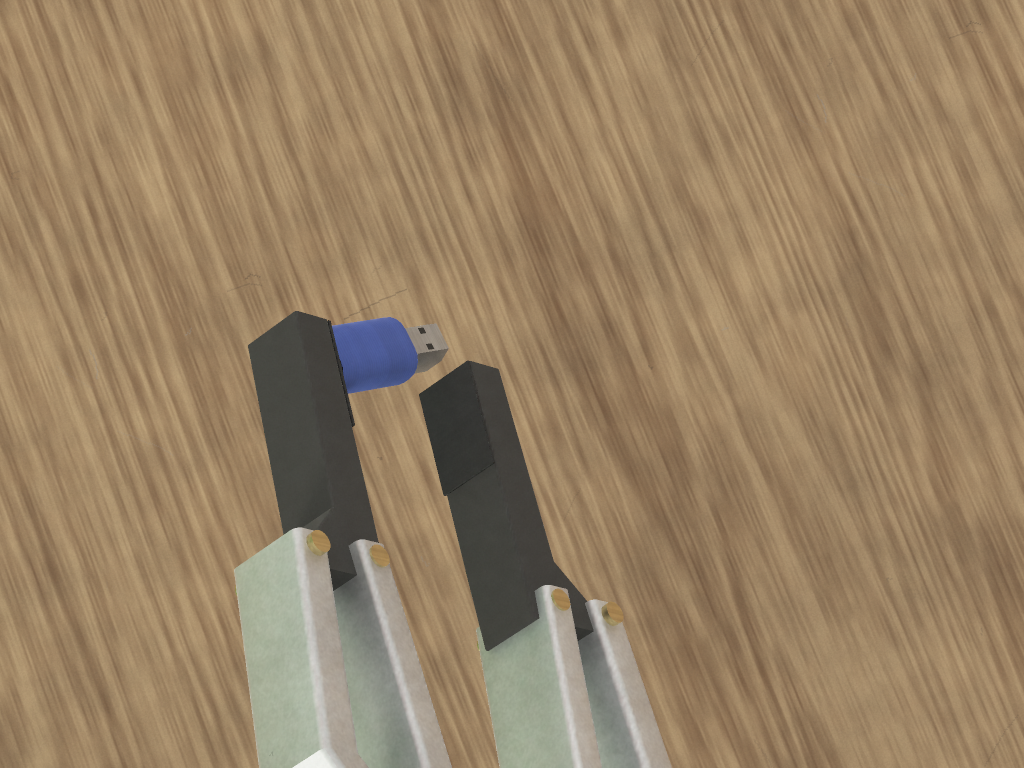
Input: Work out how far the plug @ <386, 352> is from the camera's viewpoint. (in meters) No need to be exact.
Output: The camera sees the plug @ <386, 352> at a depth of 0.88 m.
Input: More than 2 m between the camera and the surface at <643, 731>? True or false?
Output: false
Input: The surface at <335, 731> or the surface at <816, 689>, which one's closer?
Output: Looking at the surface at <816, 689> and the surface at <335, 731>, the camera sits closer to the surface at <335, 731>.
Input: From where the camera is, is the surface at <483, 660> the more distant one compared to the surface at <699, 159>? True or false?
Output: false
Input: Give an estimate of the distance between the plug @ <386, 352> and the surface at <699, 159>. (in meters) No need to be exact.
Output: The distance separating the plug @ <386, 352> and the surface at <699, 159> is roughly 1.40 m.
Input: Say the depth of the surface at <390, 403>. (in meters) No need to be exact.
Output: The camera's distance to the surface at <390, 403> comes out to 2.23 m.
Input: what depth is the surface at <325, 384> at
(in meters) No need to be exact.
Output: The photo places the surface at <325, 384> at a depth of 0.86 m.
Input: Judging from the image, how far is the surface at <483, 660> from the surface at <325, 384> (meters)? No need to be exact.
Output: The estimated distance from the surface at <325, 384> to the surface at <483, 660> is 0.06 m.
